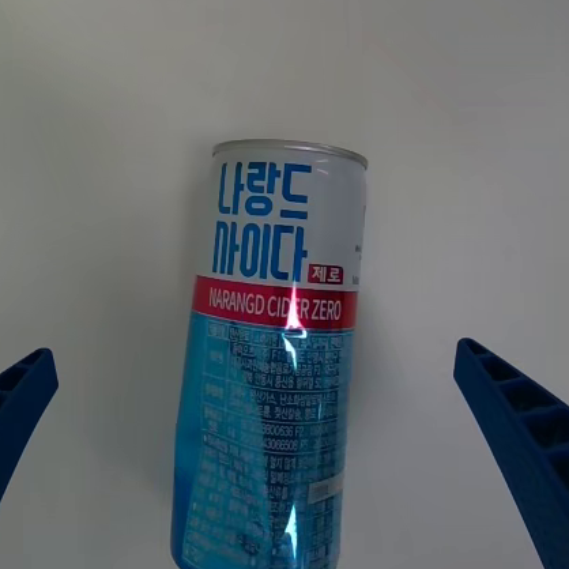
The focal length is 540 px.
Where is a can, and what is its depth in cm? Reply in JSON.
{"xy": [274, 376], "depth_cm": 14.9}
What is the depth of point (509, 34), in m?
0.21
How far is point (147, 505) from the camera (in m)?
0.19
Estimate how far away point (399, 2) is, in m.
0.21
